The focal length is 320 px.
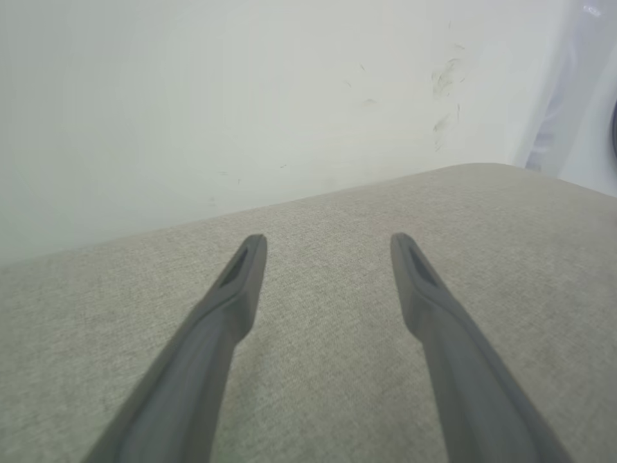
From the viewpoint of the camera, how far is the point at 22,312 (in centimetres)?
17.5

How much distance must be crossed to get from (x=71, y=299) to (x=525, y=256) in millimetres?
303

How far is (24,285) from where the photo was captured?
0.198 m

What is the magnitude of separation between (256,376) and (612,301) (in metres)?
0.224

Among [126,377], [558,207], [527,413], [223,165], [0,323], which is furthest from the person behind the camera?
[223,165]

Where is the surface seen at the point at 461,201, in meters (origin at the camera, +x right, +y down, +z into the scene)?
(0.164, -0.033, 0.327)

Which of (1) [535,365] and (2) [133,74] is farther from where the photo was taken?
(2) [133,74]

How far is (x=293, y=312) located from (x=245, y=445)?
2.70 inches

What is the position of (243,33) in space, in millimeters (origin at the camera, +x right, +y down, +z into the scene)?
(-78, -239, 377)

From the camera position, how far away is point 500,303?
183 mm

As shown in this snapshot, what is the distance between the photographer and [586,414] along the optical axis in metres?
0.122

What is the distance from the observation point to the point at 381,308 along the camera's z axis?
0.578 ft

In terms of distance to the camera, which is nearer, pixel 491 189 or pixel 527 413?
pixel 527 413

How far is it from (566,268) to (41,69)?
0.484 m

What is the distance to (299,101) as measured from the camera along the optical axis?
1.479 ft

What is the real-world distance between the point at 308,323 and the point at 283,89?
0.362 metres

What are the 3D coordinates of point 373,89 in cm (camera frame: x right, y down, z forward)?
(10.4, -22.9, 49.2)

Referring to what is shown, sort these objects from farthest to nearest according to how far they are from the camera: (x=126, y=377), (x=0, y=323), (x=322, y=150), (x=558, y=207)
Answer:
1. (x=322, y=150)
2. (x=558, y=207)
3. (x=0, y=323)
4. (x=126, y=377)

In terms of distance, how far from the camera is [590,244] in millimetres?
252

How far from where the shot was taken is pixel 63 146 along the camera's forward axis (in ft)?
1.108

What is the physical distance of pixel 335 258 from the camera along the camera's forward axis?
22.0 centimetres

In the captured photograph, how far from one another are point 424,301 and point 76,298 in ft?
0.633

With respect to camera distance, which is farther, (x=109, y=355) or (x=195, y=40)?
(x=195, y=40)
